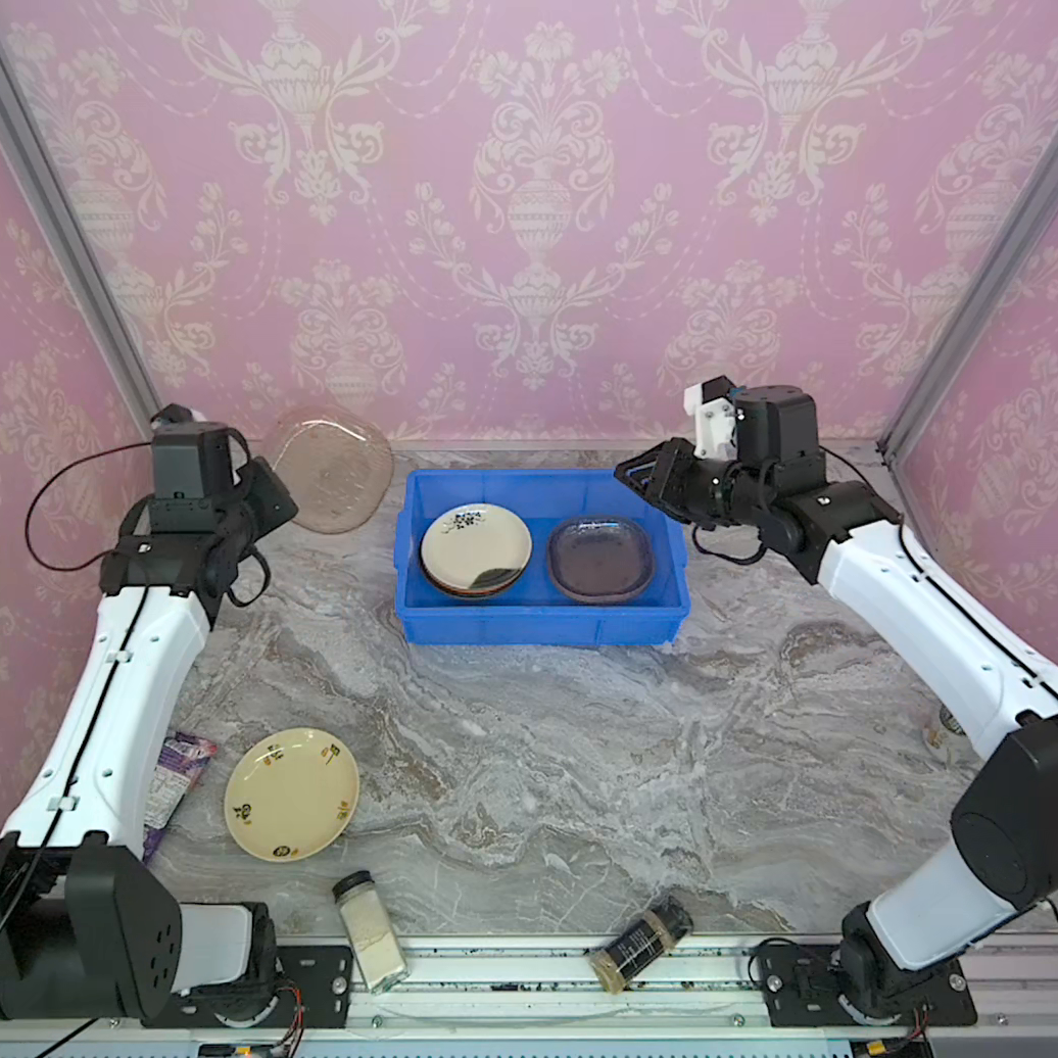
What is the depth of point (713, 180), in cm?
92.7
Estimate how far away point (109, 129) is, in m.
0.89
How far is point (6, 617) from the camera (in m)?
0.88
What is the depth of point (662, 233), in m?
0.98
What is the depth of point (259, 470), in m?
0.72
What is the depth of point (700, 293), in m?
1.05
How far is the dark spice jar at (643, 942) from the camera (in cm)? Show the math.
Actual span ≈ 11.3 cm
Opposite edges: (599, 980), (687, 905)
Apparent span = sqrt((687 - 599)^2 + (980 - 905)^2) = 116 px
Focal length ≈ 760 px
Depth = focal length * actual span / apparent span = 760 * 11.3 / 116 = 74.0 cm
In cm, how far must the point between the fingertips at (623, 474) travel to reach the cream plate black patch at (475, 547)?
29.9
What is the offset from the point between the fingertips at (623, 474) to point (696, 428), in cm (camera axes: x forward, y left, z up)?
-7.6, -6.0, 4.1
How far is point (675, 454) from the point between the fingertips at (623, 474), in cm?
11.2
